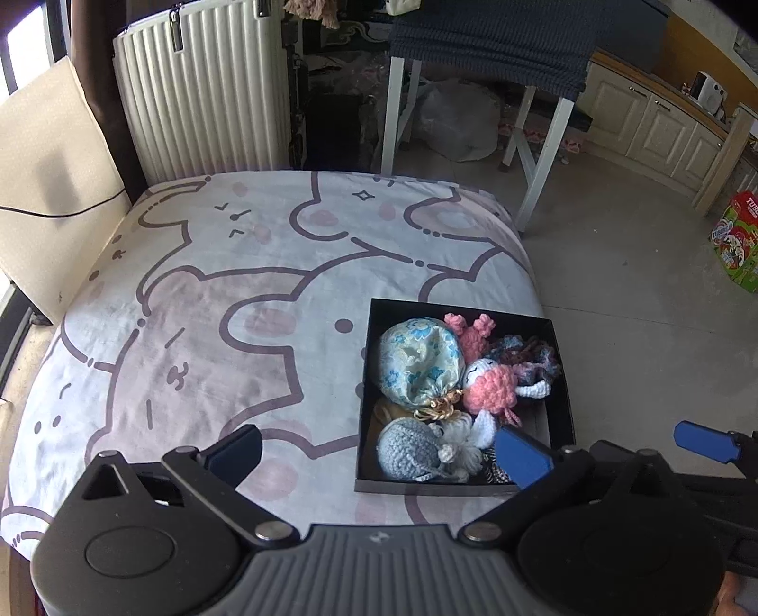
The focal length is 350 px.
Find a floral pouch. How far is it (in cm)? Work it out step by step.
Pixel: (419, 360)
Edge pixels: (374, 360), (465, 370)
Apparent size = √((465 - 374)² + (370 - 360)²) = 92 px
Real size ≈ 8.6 cm
Depth = focal length × real size / apparent size = 350 × 8.6 / 92 = 32.7 cm
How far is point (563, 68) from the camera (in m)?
0.433
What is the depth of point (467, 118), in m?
0.911
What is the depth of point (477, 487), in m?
0.272
